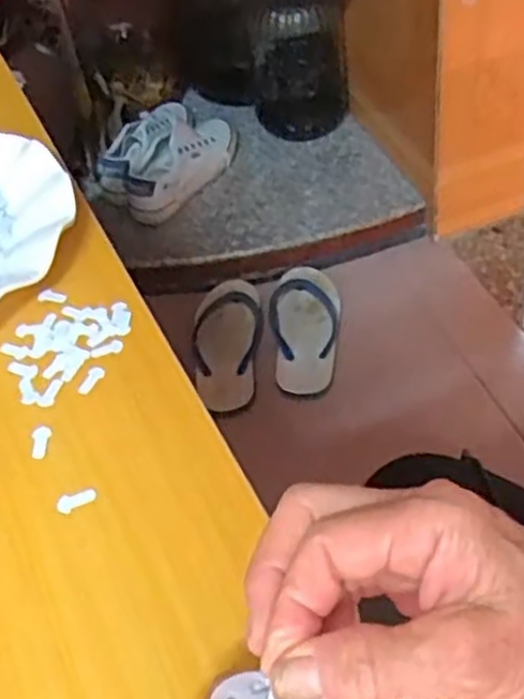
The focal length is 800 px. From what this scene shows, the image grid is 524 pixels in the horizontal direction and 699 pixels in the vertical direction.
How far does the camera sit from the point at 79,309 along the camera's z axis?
0.44 m

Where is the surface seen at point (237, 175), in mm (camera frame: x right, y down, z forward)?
(-39, -294, 1346)

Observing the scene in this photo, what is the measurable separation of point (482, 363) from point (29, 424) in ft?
2.58

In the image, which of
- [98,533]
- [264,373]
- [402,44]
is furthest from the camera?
[402,44]

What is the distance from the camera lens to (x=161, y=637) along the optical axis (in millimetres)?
316

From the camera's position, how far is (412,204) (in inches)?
47.98

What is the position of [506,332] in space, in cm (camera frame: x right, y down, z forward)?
(34.5, -2.4, 110.5)

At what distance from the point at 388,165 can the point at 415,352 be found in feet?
1.23

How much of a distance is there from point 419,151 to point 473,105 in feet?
0.38

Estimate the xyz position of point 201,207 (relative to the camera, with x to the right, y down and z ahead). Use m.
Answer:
(-0.093, -0.226, 1.270)

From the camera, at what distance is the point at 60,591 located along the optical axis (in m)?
0.34

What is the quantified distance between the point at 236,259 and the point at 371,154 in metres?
0.32

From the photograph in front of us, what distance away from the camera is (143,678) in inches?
12.05

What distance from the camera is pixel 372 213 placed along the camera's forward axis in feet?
3.97

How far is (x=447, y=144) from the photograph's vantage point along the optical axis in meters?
1.14

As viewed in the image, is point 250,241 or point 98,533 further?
point 250,241

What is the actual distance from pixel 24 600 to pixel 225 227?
0.95 meters

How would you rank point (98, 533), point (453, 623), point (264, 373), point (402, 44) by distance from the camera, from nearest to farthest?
point (453, 623), point (98, 533), point (264, 373), point (402, 44)

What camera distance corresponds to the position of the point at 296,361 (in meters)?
1.09

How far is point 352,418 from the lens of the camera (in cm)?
103.5

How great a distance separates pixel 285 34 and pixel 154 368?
39.34 inches

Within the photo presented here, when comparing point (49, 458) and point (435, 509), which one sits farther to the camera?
point (49, 458)

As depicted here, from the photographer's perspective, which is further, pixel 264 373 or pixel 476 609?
pixel 264 373
